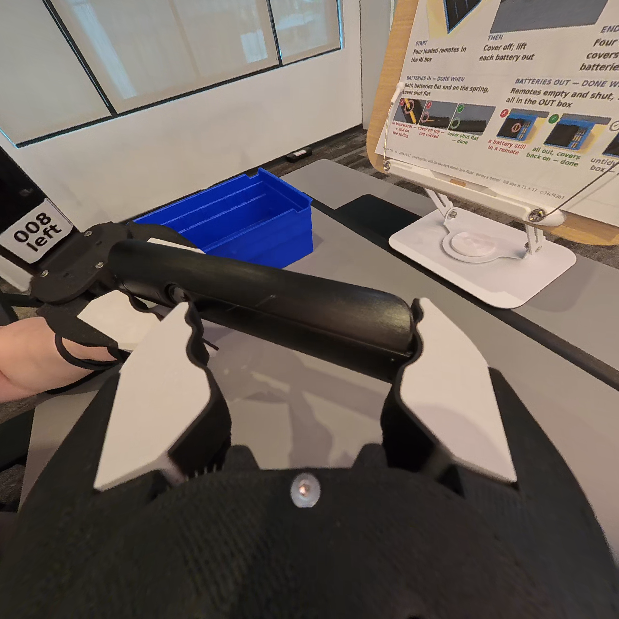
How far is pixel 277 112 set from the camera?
2.623m

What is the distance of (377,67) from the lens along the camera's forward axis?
2650mm

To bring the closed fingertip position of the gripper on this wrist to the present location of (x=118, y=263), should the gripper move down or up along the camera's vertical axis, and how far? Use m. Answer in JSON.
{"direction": "up", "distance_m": 0.021}

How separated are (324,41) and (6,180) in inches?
138.72

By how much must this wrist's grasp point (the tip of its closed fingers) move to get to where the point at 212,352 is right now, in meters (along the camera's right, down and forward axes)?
(-0.139, 0.068, 0.230)

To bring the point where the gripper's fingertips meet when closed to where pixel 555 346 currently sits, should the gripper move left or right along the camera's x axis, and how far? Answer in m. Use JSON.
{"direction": "right", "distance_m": 0.279}

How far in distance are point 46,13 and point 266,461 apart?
117.77 inches

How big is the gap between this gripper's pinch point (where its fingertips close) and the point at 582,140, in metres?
0.268

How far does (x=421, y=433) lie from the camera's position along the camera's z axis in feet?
0.211

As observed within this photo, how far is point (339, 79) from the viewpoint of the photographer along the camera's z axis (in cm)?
276.2

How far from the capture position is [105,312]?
16.1 cm

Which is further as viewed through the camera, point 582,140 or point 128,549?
point 582,140

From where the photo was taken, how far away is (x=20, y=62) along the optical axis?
67.55 inches

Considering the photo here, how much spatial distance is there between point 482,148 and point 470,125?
29 mm

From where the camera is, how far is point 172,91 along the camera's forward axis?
218.3cm

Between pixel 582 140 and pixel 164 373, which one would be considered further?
pixel 582 140

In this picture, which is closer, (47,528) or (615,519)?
(47,528)

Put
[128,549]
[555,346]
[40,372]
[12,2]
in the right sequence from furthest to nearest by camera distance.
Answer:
[12,2]
[40,372]
[555,346]
[128,549]

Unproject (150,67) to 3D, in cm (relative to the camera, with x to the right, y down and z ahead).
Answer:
(-125.5, -190.9, 204.9)

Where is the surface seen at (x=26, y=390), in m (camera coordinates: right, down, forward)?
(-0.374, 0.107, 0.343)

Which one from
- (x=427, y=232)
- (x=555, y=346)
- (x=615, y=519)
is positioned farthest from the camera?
(x=427, y=232)

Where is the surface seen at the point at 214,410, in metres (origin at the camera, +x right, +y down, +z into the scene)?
(-0.026, 0.027, 0.071)

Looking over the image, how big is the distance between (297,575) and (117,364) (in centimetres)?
45.6

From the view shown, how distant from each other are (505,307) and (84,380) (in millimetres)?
595

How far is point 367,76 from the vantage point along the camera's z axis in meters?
2.793

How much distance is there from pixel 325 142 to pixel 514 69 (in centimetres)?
337.2

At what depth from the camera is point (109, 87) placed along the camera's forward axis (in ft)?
6.530
